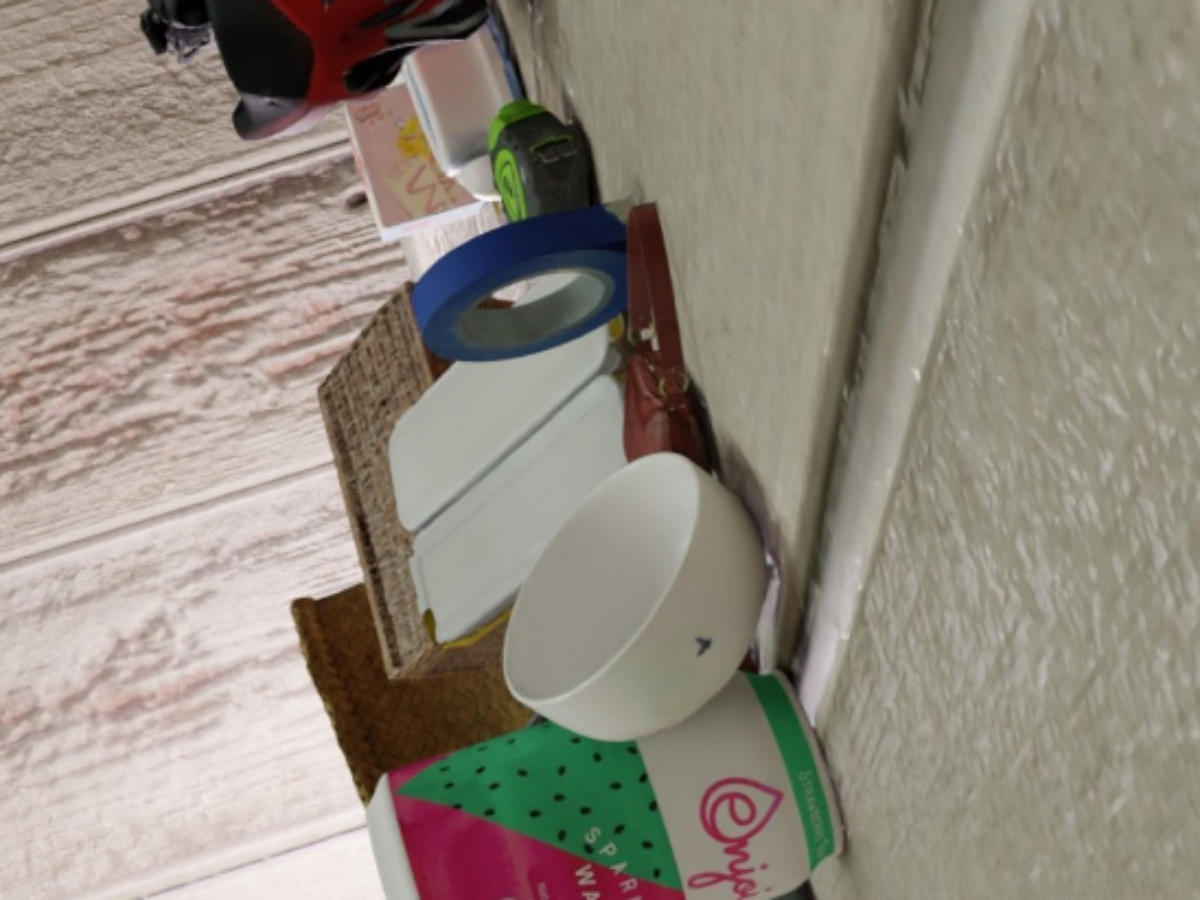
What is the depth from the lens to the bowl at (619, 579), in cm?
72.2
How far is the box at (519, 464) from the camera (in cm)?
93.8
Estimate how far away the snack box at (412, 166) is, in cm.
143.2
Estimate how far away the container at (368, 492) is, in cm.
109.1
